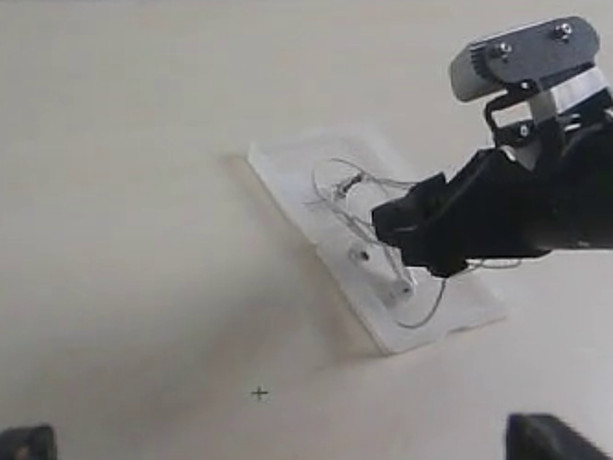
(1) I'd like the distance from the camera to the spot at x=376, y=311.
Solution: 56.9 cm
(2) Estimate the camera's range to the spot at x=567, y=81.
Solution: 42.8 cm
(3) What's the depth to the spot at x=15, y=192?
Solution: 54.8 cm
(4) If I drew a straight line from the spot at x=610, y=116 to the spot at x=218, y=92, how long would it be?
Solution: 33.7 cm
(5) Tell me which of the spot at x=275, y=11 and the spot at x=218, y=92 sits nearer to the lens.
Solution: the spot at x=218, y=92
(6) The spot at x=219, y=23 and the spot at x=610, y=116: which of them is farther from the lens?
Solution: the spot at x=219, y=23
(7) So how far is the spot at x=567, y=81 from the spot at x=219, y=23?
Solution: 39.3 cm
